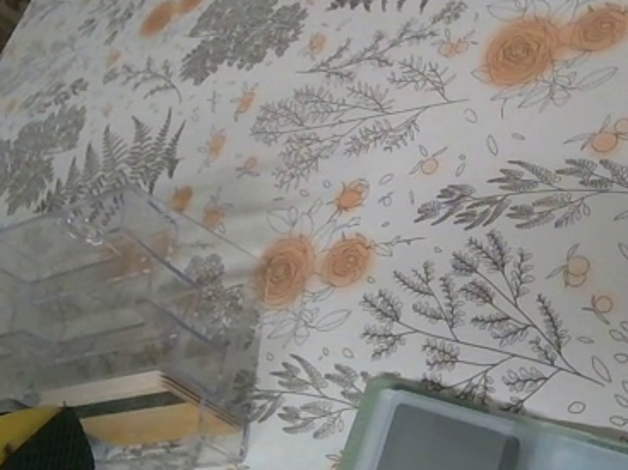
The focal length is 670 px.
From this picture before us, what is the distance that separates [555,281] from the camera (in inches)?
10.69

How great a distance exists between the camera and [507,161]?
0.311m

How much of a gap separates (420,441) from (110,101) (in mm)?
418

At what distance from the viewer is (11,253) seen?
36.6 centimetres

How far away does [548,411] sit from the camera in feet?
0.828

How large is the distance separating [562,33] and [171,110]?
0.976 feet

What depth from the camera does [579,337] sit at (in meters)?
0.256

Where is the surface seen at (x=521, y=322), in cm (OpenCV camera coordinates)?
(8.7, 3.7, 27.4)

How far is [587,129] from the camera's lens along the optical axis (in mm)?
291

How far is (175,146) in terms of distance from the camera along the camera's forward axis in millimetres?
487

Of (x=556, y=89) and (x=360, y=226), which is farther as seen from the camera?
(x=360, y=226)

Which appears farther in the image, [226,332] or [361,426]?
[226,332]

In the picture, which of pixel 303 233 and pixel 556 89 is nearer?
pixel 556 89

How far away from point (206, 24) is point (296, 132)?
179 millimetres

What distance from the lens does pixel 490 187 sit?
31.1 centimetres

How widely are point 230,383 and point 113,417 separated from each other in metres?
0.056

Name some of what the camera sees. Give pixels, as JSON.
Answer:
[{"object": "clear case", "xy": [64, 310]}]

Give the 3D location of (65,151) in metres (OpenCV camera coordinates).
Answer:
(-0.202, -0.070, 0.578)
